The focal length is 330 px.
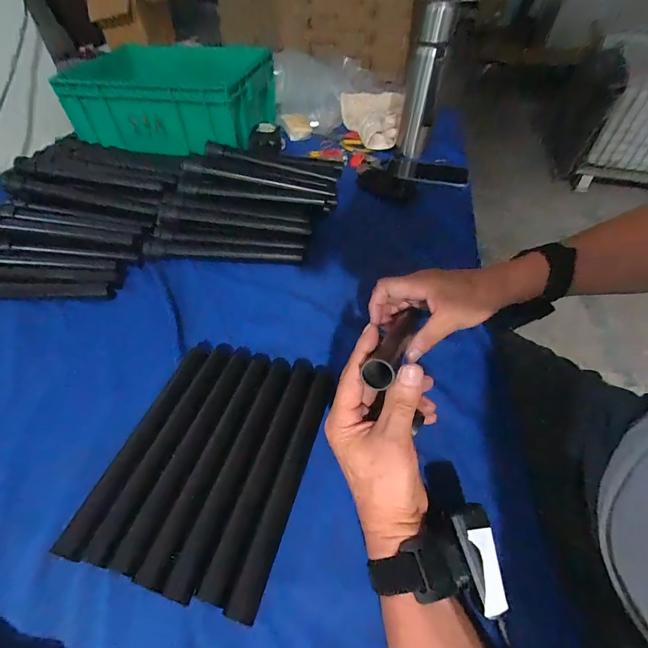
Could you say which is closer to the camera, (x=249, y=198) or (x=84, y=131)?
(x=249, y=198)

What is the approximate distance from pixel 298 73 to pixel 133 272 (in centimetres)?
73.5

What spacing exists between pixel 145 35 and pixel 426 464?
199.7 cm

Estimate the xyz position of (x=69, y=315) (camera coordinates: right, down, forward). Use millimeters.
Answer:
(-352, -9, 439)

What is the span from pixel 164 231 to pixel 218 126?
1.043ft

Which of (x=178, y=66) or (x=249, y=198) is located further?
(x=178, y=66)

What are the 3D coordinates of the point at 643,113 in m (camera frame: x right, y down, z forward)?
(1.713, -1.122, 1.957)

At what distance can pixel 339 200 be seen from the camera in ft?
2.062

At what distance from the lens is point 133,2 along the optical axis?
1320mm

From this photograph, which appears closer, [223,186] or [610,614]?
[610,614]

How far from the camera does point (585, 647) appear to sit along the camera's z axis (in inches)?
11.59

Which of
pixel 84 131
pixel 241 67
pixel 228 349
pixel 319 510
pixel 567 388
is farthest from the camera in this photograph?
pixel 241 67

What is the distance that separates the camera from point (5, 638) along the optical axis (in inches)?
8.78

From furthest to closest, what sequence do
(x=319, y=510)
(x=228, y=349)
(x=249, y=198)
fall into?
(x=249, y=198), (x=228, y=349), (x=319, y=510)

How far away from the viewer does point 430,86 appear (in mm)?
730

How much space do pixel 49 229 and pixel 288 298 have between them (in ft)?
1.336

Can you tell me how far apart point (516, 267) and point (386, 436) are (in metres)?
0.230

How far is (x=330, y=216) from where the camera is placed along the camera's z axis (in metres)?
0.620

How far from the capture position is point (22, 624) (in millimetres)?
231

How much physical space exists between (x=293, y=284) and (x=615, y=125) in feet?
8.347

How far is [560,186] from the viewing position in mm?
2267

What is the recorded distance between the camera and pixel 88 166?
60.9 cm

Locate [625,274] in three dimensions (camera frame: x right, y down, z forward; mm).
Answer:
(319, -50, 375)
